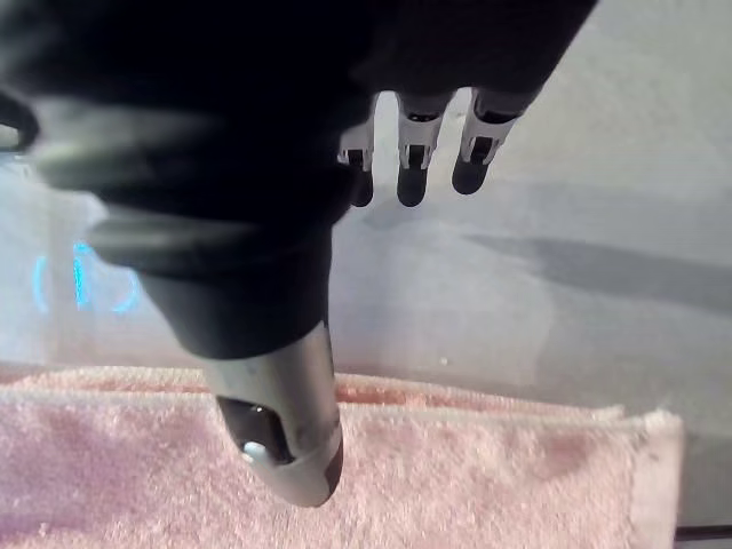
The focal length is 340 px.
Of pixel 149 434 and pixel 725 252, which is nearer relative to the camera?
pixel 149 434

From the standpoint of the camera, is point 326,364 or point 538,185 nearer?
point 326,364

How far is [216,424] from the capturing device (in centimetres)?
16.3

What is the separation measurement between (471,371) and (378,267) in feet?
0.262

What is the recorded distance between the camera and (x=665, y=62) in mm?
175

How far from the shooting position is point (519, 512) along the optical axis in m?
0.173

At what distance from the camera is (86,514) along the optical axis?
0.156 meters

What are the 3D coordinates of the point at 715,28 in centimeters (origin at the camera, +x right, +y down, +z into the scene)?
(18.9, -13.6, 17.2)

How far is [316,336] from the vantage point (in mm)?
68

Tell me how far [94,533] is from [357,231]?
0.190 meters

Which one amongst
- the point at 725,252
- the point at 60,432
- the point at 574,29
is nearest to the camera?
the point at 574,29

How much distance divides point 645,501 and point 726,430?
0.078 m

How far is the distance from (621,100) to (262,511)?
273 mm

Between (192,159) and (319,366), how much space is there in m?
0.043

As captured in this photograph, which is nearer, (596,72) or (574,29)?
(574,29)

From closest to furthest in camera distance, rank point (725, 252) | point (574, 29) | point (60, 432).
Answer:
point (574, 29), point (60, 432), point (725, 252)

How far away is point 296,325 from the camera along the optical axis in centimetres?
6.3

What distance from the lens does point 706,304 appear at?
0.193 meters

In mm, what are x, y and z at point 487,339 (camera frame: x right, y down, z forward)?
(73, 29, 193)

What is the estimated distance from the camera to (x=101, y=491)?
0.158 meters

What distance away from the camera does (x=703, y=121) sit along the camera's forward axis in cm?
17.9

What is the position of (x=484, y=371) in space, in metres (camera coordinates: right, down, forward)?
(0.072, 0.048, 0.195)

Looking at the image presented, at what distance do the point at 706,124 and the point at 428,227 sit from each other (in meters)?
0.158
